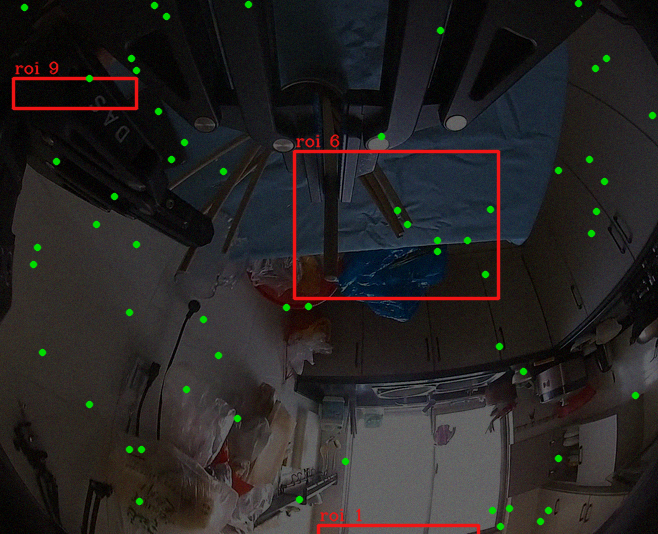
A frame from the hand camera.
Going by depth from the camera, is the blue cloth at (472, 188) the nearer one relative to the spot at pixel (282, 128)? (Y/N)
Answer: N
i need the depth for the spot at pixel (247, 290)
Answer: 90.3 centimetres
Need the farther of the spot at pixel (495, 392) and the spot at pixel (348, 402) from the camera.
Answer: The spot at pixel (348, 402)
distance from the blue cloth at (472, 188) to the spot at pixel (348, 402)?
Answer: 156.6 centimetres
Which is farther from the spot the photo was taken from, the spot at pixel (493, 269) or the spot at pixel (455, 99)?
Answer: The spot at pixel (493, 269)
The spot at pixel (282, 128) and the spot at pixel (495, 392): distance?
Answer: 173.7 centimetres
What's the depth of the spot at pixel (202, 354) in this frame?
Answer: 62.0 centimetres
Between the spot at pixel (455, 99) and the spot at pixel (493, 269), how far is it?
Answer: 160.7 centimetres
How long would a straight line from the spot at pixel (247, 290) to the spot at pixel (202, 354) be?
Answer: 32.9 centimetres
